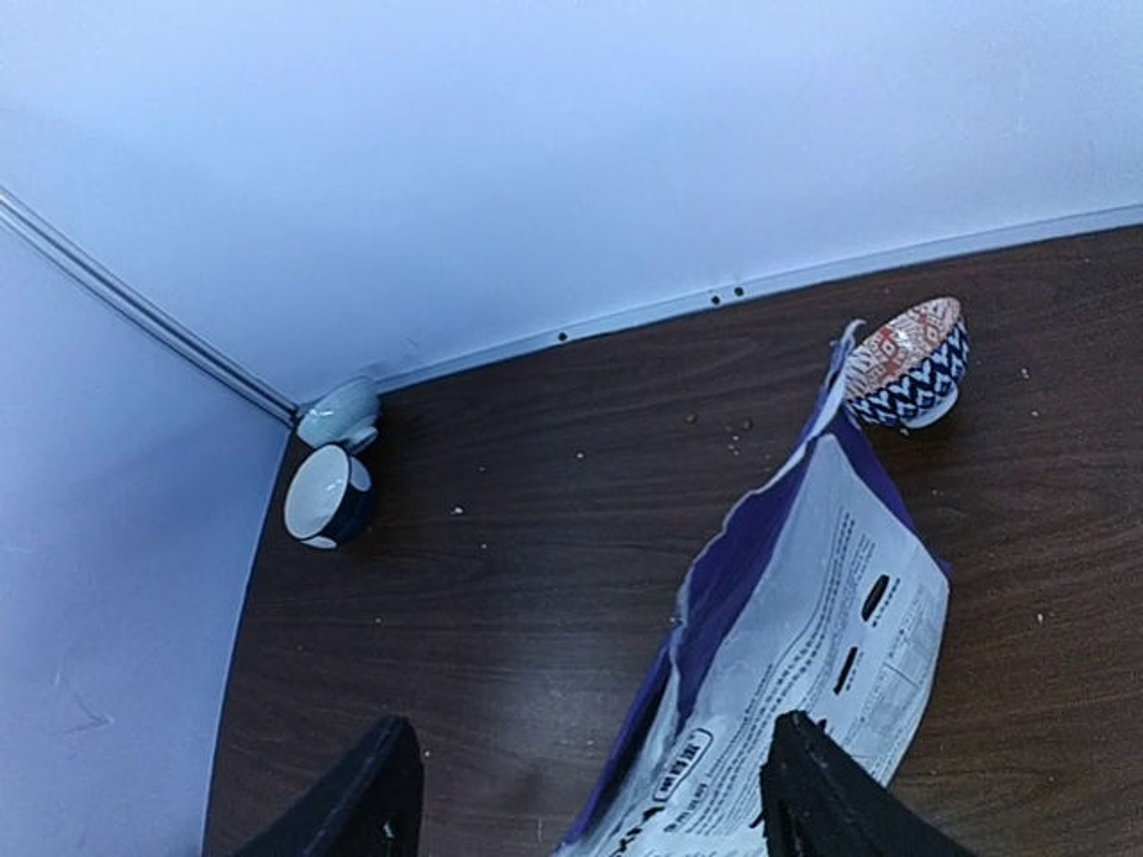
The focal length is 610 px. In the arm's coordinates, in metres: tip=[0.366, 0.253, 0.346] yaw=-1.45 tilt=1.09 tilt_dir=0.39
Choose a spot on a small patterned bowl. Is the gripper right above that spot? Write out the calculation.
Small patterned bowl: pixel (906, 370)
Spot straight below the gripper: (725, 759)
Gap right in the picture ≈ 0.104 m
Gap up in the picture ≈ 0.213 m
Picture right, in the arm's axes = (cos(yaw), sin(yaw)) = (cos(-1.45), sin(-1.45)) = (0.121, -0.993)
Picture up, in the arm's axes = (-sin(yaw), cos(yaw)) = (0.993, 0.121)
Move = gap right × picture right + gap up × picture up = 0.104 × (0.121, -0.993) + 0.213 × (0.993, 0.121) = (0.224, -0.077) m
Target = tip + move = (0.366, 0.253) + (0.224, -0.077) = (0.590, 0.176) m
Distance to move = √(0.224² + (-0.077)²) = 0.237 m
Lined up (within 0.02 m)? 0.237 ≥ 0.02, so no
